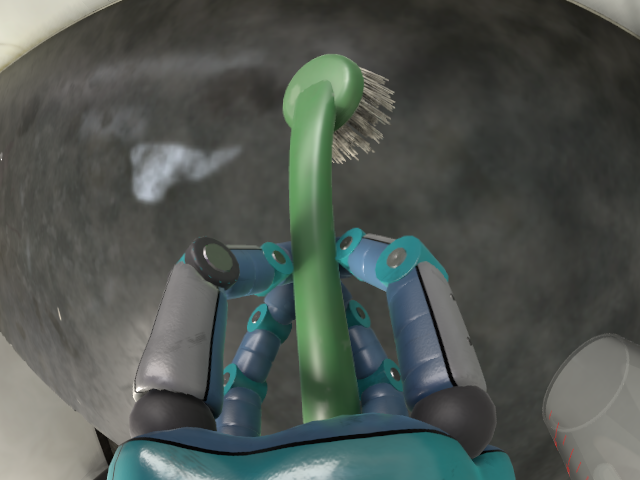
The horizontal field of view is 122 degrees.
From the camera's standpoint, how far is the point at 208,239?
75 mm

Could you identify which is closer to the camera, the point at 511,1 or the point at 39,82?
the point at 511,1

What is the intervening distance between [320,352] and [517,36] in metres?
0.248

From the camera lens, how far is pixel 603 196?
0.152m

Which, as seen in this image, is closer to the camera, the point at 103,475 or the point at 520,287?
the point at 520,287

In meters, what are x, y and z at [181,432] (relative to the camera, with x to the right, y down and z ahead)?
(-0.020, 0.027, 0.034)

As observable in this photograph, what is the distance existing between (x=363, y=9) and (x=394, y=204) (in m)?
0.151

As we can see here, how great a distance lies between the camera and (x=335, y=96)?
112 millimetres

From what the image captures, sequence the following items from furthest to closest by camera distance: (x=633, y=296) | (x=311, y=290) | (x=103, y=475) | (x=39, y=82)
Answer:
(x=103, y=475) > (x=39, y=82) > (x=633, y=296) > (x=311, y=290)

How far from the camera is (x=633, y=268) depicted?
148 mm

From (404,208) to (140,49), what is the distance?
0.294 metres

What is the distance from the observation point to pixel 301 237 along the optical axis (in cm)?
10.1

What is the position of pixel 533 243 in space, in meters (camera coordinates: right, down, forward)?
(0.146, 0.002, 0.170)

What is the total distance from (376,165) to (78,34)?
0.439 meters

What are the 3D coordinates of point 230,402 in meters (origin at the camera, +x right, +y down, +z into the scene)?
(-0.031, 0.056, 0.090)

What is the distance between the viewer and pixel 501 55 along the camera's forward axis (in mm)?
160

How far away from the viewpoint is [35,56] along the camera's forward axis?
27.9 cm

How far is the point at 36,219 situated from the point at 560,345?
60.0 cm

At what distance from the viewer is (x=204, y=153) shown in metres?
0.215

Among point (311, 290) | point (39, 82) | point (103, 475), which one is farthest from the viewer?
point (103, 475)

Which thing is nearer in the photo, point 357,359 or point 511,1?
point 357,359

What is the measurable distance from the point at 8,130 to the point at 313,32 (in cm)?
57.3

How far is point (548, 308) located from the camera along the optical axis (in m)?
0.171
